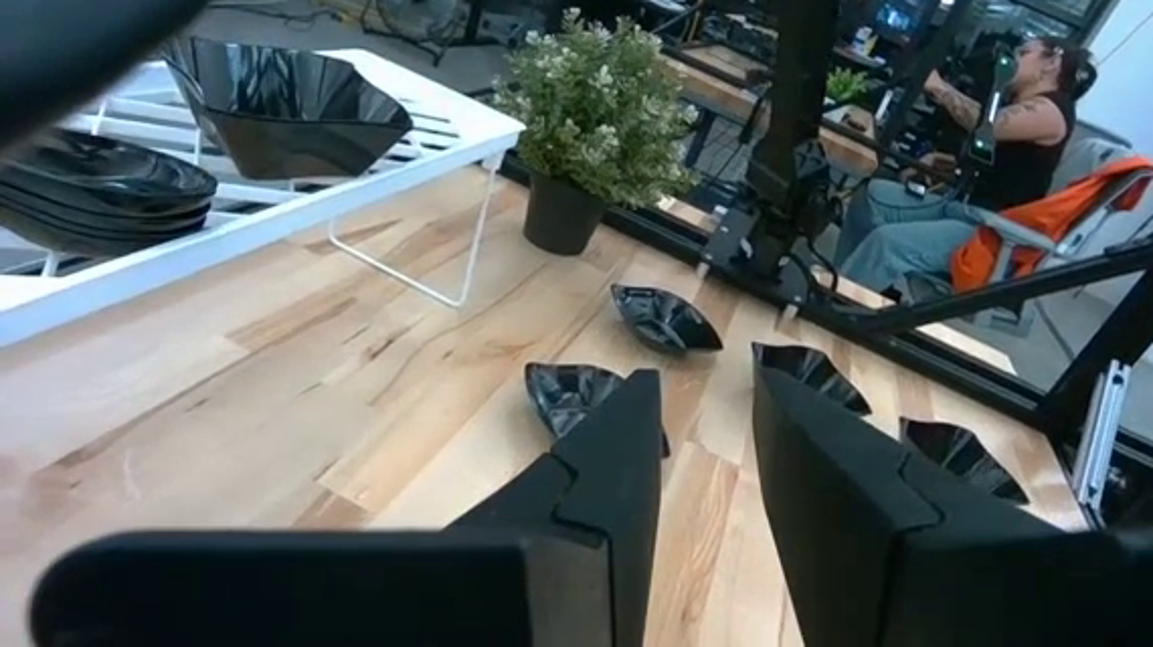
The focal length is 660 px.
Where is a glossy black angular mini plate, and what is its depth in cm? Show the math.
Location: (668, 322)
Opposite edges: (611, 295), (718, 348)
Size in pixels = √((718 − 611)² + (348 − 295)²) = 119 px
Actual size ≈ 10.4 cm
Distance from the camera = focal length × actual size ÷ size in pixels = 660 × 10.4 ÷ 119 = 57.7 cm
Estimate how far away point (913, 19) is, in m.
2.951
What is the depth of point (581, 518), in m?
0.060
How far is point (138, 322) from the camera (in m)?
0.392
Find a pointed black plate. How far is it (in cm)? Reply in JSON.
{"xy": [945, 443], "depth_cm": 55.9}
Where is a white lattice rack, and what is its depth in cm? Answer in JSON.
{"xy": [466, 134], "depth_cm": 42.3}
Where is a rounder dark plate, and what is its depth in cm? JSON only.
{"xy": [286, 138], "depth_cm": 27.7}
